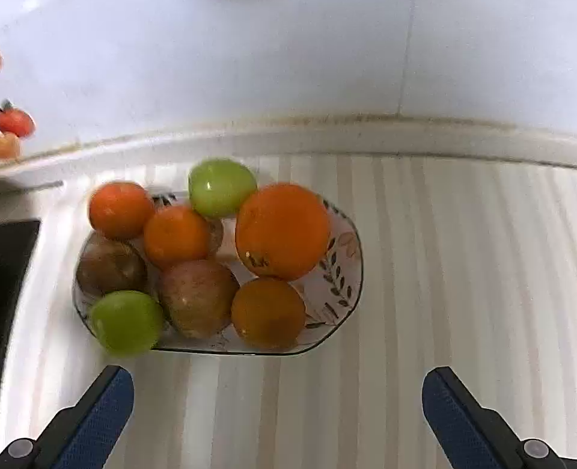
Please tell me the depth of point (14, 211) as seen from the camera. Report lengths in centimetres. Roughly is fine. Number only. 43
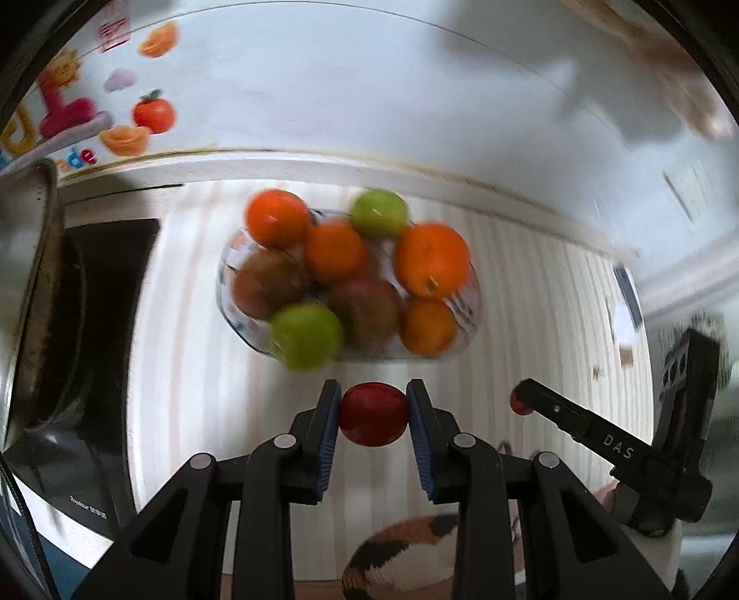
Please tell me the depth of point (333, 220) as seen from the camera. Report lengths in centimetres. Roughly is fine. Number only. 29
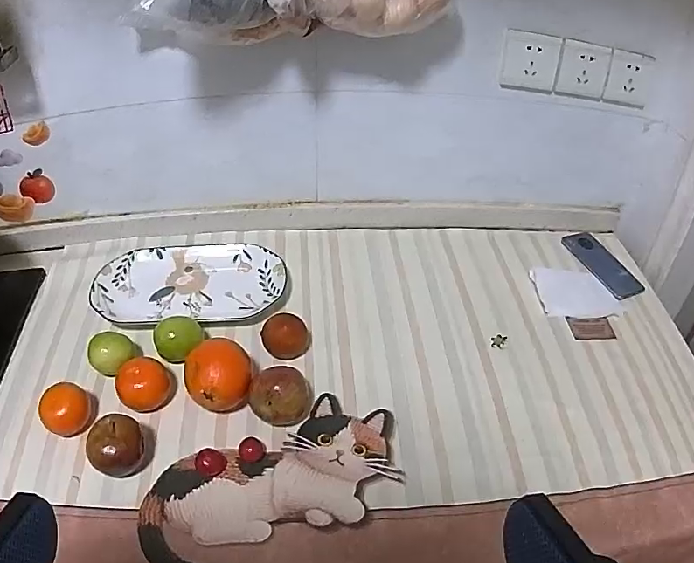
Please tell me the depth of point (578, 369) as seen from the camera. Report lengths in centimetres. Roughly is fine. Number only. 67
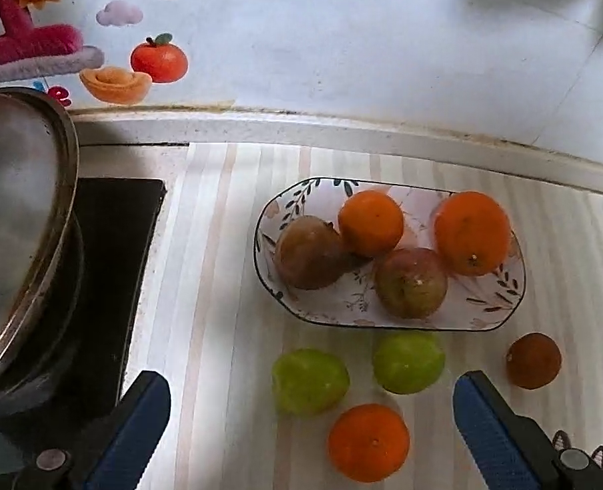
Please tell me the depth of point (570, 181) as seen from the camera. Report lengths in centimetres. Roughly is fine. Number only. 48
